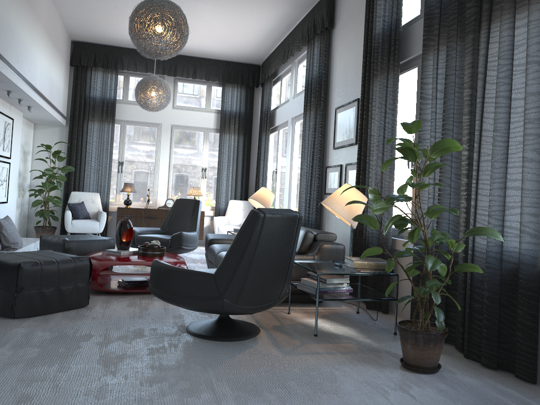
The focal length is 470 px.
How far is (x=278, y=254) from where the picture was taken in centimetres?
273

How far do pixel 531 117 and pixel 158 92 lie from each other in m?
5.45

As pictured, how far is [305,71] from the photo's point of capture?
260 inches

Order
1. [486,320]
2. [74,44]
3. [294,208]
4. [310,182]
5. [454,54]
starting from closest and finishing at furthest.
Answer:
1. [486,320]
2. [454,54]
3. [310,182]
4. [294,208]
5. [74,44]

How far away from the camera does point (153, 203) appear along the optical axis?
26.5 ft

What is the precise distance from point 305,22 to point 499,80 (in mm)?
3828

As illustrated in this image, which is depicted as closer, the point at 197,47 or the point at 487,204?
the point at 487,204

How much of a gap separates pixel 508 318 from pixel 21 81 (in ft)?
16.1

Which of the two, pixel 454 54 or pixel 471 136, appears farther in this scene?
pixel 454 54

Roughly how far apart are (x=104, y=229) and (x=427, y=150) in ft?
20.9

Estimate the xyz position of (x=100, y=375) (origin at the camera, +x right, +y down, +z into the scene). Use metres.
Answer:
(-0.79, 0.90, 2.18)

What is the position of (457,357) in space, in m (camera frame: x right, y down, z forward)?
(1.11, 1.03, 2.77)

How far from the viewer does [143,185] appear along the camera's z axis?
8.08m

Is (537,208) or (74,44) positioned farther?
(74,44)

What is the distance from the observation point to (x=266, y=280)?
8.99ft

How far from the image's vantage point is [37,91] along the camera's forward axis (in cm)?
572

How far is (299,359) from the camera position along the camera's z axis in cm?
255

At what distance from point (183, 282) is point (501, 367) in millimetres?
1836

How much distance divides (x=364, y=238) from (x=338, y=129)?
56.7 inches

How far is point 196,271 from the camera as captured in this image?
2.72 metres

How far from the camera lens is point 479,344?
8.74ft

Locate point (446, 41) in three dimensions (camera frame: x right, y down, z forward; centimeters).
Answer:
(121, -98, 321)

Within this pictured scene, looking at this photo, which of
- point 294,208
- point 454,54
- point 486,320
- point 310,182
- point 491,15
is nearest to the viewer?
point 486,320
